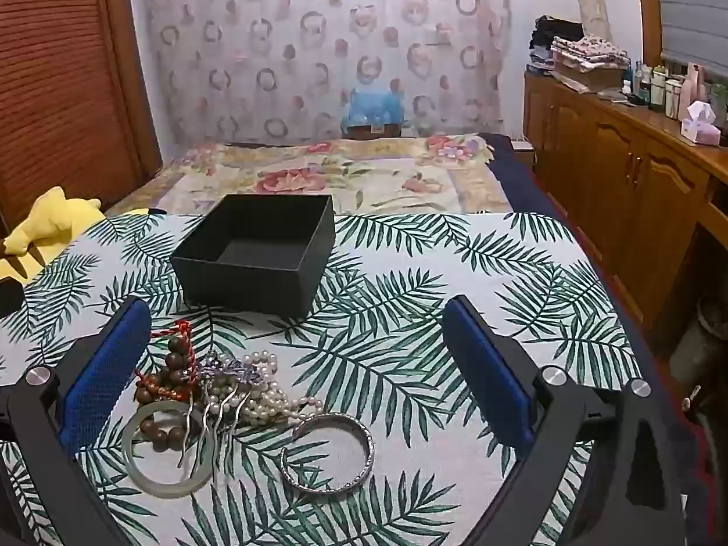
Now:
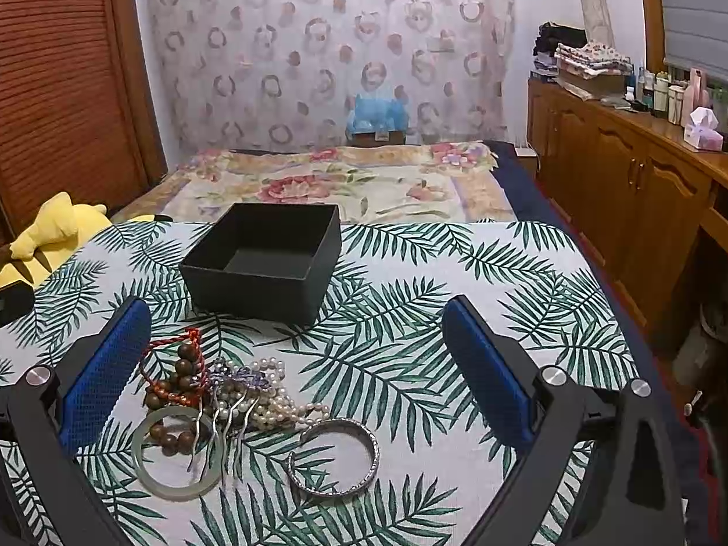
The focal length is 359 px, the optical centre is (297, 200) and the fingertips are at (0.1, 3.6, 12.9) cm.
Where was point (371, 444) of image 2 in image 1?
[366, 440]
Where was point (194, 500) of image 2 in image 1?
[185, 497]
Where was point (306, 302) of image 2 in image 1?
[299, 294]
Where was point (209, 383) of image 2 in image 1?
[200, 377]
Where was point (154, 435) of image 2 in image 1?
[144, 430]
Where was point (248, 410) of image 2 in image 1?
[240, 405]
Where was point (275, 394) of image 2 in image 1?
[267, 388]
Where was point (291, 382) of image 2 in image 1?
[284, 376]
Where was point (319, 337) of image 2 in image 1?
[312, 329]
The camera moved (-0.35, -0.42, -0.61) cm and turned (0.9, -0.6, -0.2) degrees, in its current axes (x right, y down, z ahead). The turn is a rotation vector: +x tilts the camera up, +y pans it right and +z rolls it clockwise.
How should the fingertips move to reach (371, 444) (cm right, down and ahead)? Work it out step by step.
Match in image 1: (366, 440)
Lens distortion: too large to triangulate
Depth ≈ 19.7 cm
Right of the camera ≈ 5.0 cm
Down from the camera ≈ 16.4 cm
From the fingertips = (right, down, depth) - fingertips = (5.0, 16.4, 19.7) - (0.1, 3.6, 12.9) = (4.9, 12.8, 6.8) cm
If I closed now, would that point be between the fingertips? no
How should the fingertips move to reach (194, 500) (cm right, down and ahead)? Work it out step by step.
Match in image 1: (185, 497)
Lens distortion: too large to triangulate
Depth ≈ 16.8 cm
Right of the camera ≈ -6.9 cm
Down from the camera ≈ 19.9 cm
From the fingertips = (right, down, depth) - fingertips = (-6.9, 19.9, 16.8) - (0.1, 3.6, 12.9) = (-7.0, 16.3, 3.9) cm
If I closed now, would that point be between the fingertips? no
